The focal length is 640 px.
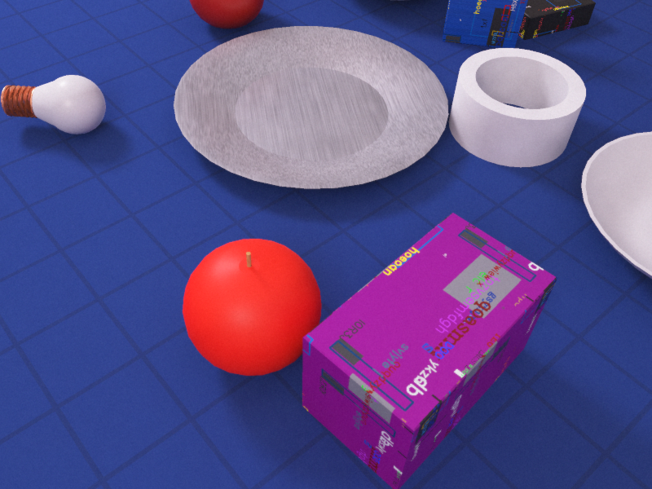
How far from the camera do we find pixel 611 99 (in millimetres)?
596

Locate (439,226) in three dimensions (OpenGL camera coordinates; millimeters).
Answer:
(67, 10, -376)

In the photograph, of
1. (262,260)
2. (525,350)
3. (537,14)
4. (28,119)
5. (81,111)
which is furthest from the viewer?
(537,14)

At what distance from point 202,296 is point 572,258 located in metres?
0.271

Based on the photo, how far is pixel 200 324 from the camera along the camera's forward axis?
347 mm

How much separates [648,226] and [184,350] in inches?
13.77

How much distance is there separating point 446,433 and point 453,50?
0.421m

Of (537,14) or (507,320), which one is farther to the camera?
(537,14)

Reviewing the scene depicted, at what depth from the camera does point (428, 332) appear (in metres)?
0.325

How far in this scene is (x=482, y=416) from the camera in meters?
0.375

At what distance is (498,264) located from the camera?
1.173ft

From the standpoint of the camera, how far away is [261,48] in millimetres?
611

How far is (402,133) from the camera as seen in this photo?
53.6cm

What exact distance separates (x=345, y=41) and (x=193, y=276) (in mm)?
352

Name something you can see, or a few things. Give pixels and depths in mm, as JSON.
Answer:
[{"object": "plate", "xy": [310, 107], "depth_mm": 567}, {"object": "bulb", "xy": [58, 103], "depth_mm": 502}, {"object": "box", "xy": [420, 345], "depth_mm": 320}]

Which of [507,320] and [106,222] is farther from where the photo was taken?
[106,222]

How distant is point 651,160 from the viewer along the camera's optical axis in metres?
0.513

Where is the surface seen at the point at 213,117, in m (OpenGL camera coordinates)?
(-0.096, 0.107, -0.541)
